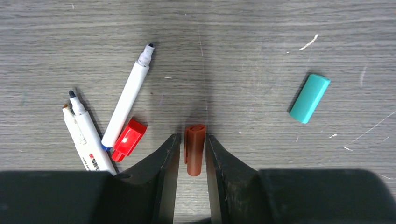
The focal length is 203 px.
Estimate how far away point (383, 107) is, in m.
0.136
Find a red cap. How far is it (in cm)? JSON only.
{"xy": [128, 139], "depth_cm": 13.8}
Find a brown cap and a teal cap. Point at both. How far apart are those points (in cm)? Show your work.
Brown cap: at (195, 149), depth ≈ 14.3 cm
Teal cap: at (309, 98), depth ≈ 12.6 cm
Gap in the image plane ≈ 8.0 cm
Depth gap = 14.3 - 12.6 = 1.7 cm
Straight-line distance = sqrt(gap in the image plane^2 + depth gap^2) = sqrt(8.0^2 + 1.7^2) = 8.2 cm
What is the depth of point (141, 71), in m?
0.121
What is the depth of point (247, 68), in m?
0.126
